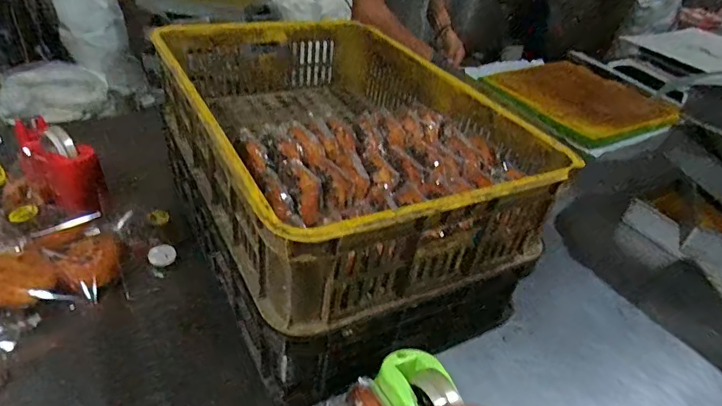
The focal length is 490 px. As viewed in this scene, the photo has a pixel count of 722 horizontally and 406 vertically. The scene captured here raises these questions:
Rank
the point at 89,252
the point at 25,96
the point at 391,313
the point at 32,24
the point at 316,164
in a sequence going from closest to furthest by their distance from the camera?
the point at 391,313, the point at 316,164, the point at 89,252, the point at 25,96, the point at 32,24

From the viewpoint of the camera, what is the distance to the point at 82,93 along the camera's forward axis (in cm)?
224.2

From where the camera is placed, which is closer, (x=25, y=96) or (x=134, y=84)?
(x=25, y=96)

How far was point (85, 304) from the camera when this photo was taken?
0.676m

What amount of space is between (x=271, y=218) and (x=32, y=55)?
252.4 centimetres

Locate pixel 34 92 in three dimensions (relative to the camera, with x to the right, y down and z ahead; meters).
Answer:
(-1.387, -0.469, 2.082)

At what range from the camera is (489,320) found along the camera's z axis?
67.1cm

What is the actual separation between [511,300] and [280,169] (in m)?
0.353

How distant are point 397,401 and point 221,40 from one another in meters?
0.724

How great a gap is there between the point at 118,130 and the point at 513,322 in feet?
5.714

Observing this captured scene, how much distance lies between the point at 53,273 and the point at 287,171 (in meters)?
0.363

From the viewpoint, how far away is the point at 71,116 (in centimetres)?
221.4

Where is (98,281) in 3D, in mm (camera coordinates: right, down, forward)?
(-378, 112, 704)

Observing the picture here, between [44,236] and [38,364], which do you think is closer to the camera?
[38,364]

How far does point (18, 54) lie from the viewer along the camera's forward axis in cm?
217.0

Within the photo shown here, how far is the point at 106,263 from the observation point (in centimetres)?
72.4

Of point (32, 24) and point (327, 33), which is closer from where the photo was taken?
point (327, 33)

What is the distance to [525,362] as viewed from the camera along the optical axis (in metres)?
0.675

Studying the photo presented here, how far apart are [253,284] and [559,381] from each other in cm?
43.0

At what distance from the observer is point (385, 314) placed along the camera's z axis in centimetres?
58.0

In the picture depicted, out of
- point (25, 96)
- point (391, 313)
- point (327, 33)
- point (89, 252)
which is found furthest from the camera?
point (25, 96)

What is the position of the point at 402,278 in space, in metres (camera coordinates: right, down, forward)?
(0.049, 0.088, 0.575)

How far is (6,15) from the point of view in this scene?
83.83 inches
